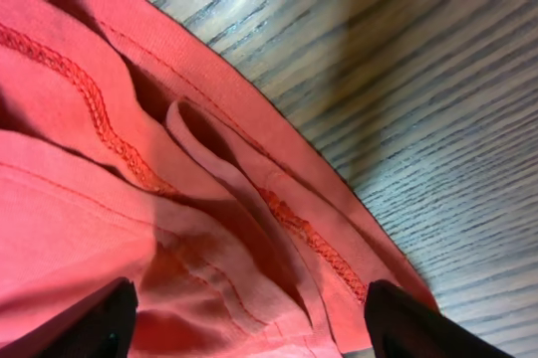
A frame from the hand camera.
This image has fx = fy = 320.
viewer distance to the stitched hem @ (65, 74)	9.8 centimeters
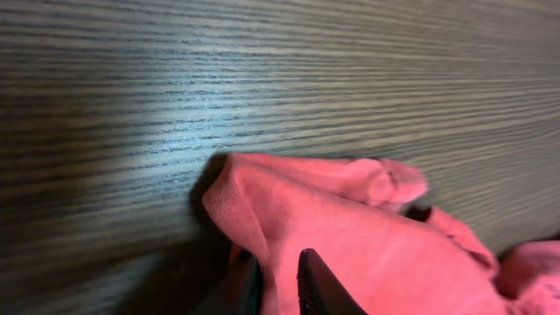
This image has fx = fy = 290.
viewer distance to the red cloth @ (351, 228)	12.0 centimeters
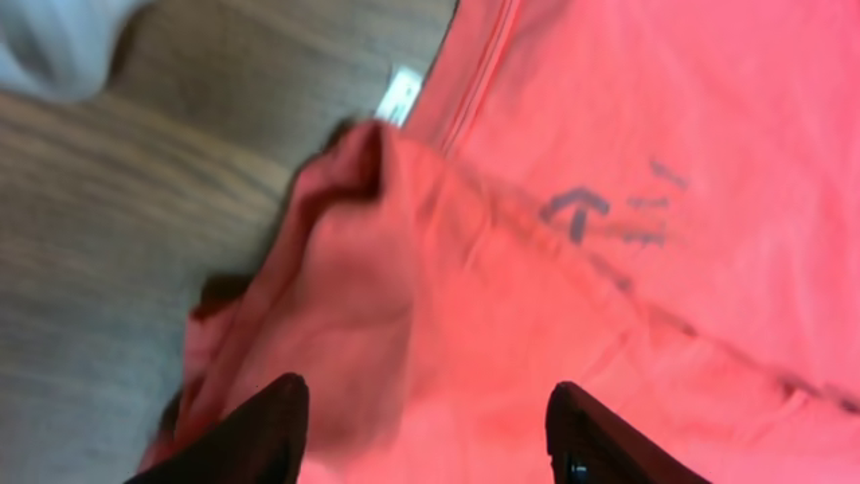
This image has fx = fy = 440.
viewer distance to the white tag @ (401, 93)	16.1 centimeters
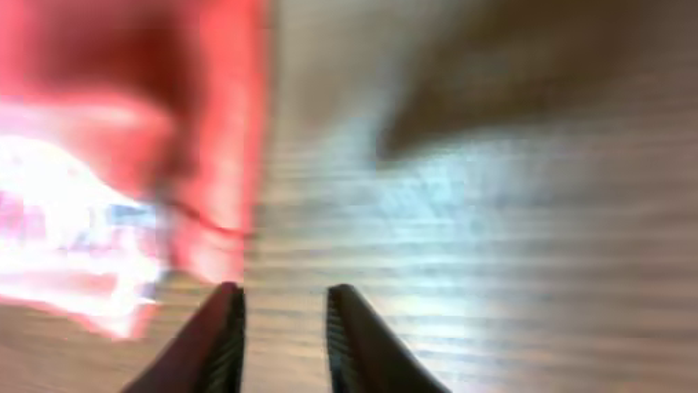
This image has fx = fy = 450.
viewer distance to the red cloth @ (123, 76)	10.8 centimeters
